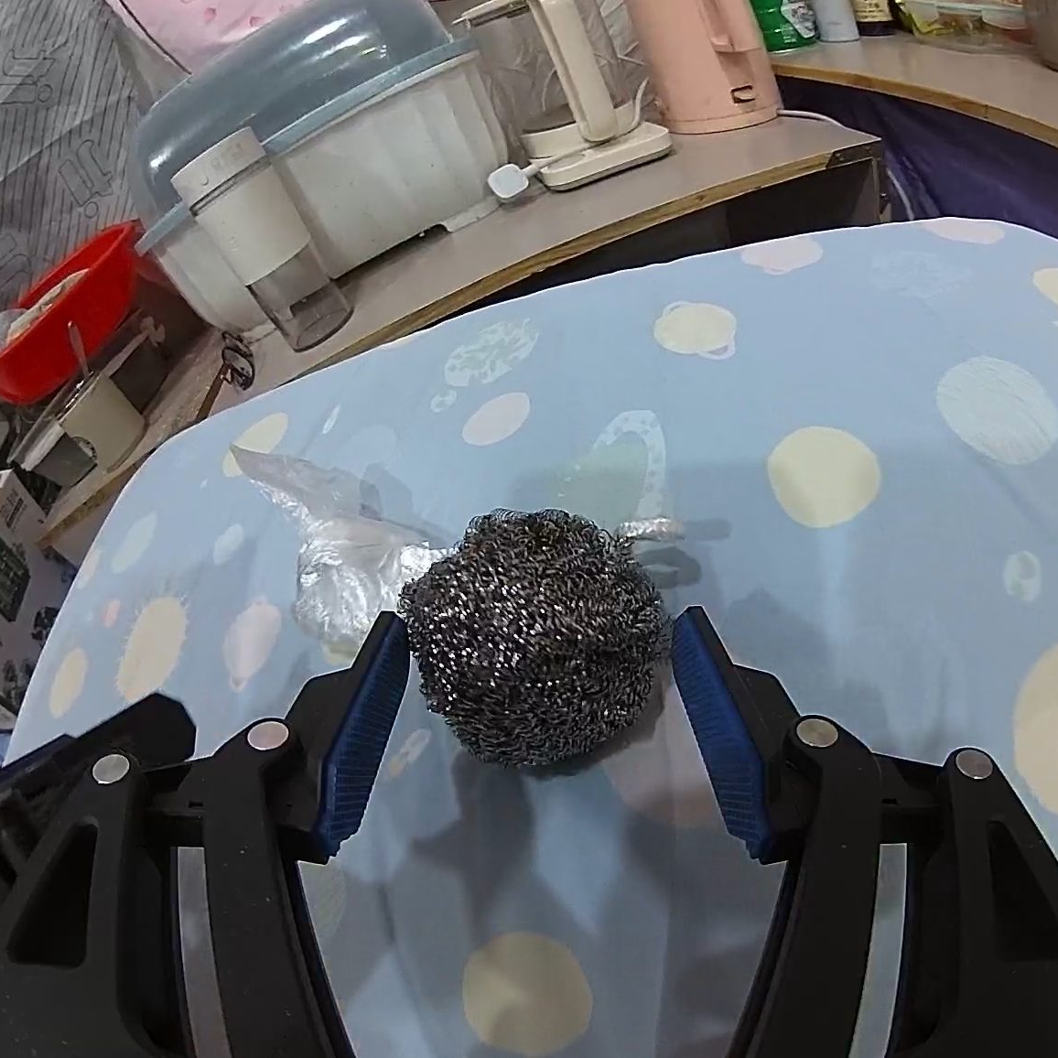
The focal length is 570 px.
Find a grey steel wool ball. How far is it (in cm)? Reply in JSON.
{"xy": [538, 634], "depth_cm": 10.8}
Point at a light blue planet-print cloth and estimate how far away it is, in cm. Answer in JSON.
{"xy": [960, 498], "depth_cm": 13.0}
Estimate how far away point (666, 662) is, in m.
0.137
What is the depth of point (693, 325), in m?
0.218
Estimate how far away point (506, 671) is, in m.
0.107
